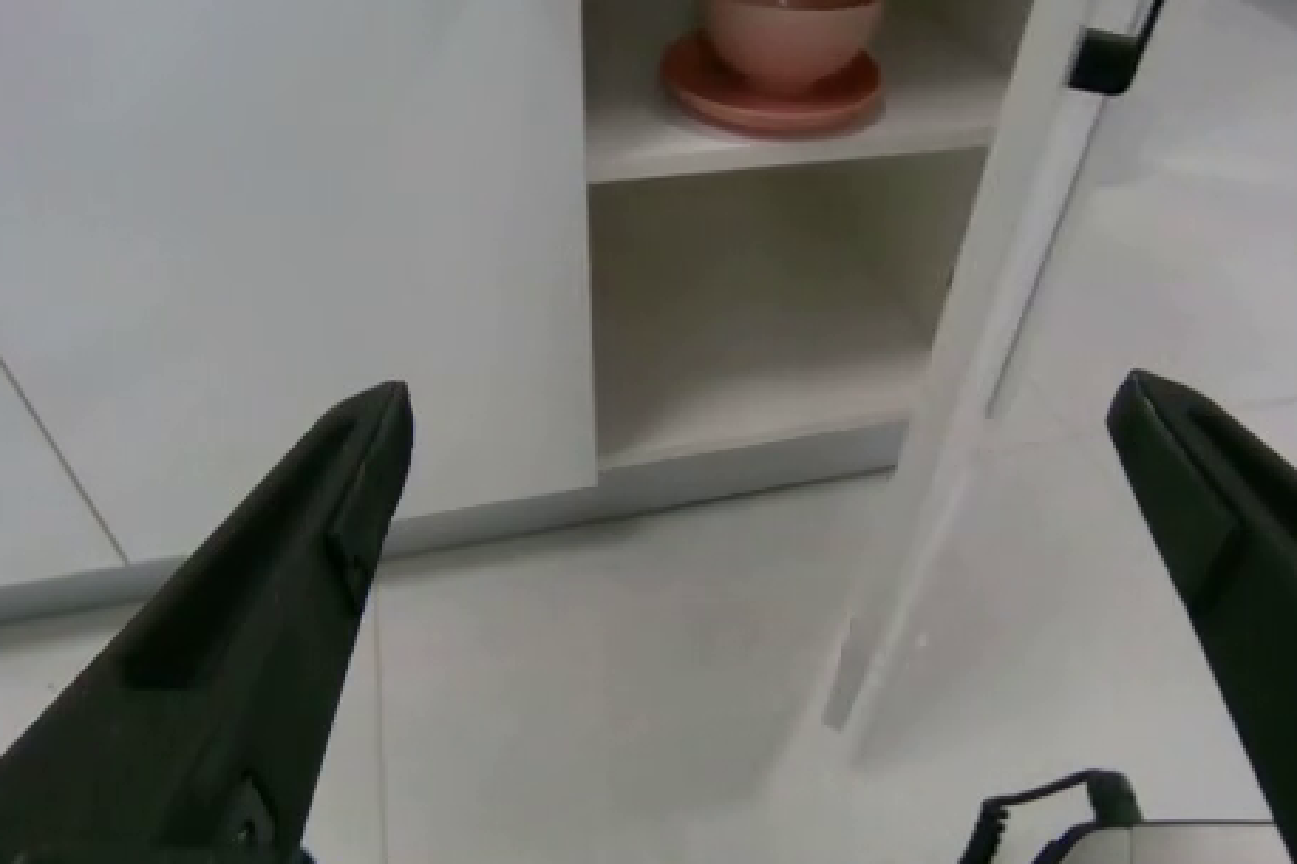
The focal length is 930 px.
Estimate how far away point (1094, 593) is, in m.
0.85
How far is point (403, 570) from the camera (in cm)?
81.6
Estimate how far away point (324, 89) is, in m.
0.51
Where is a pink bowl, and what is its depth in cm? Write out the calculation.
Pixel: (791, 1)
Edge pixels: (706, 24), (876, 24)
Size in pixels = 876 − 706 = 170 px
True size ≈ 10.7 cm
Distance = focal length × true size ÷ size in pixels = 930 × 10.7 ÷ 170 = 58.5 cm
